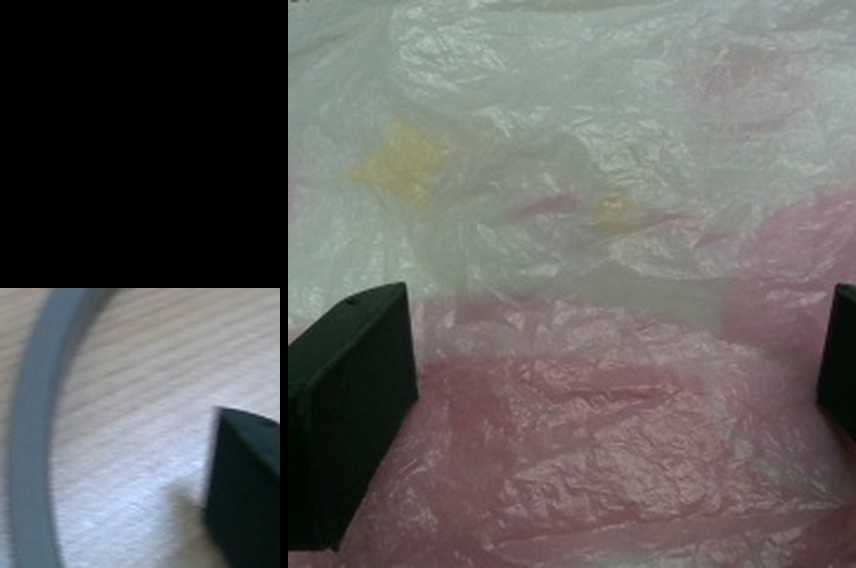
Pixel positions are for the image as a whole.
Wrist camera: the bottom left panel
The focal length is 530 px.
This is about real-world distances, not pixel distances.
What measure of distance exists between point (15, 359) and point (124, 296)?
3.4 centimetres

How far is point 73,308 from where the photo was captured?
4.46 inches

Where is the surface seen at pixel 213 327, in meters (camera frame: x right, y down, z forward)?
(0.017, -0.025, 0.138)

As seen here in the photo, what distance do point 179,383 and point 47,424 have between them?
0.040 metres

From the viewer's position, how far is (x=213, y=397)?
5.02 inches

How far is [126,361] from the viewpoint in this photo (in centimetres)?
12.8

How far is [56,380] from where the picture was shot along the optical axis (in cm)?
10.7

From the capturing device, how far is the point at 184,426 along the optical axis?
0.400ft

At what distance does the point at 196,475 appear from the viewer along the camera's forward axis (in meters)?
0.117

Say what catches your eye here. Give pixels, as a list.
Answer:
- ring (44, 513)

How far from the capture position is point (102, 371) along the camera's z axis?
0.411 ft

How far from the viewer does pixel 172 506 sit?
0.367 ft

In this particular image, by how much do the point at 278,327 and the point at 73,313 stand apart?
5.6cm

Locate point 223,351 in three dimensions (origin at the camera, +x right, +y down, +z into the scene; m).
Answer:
(0.019, -0.018, 0.135)

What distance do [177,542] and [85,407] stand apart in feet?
0.119
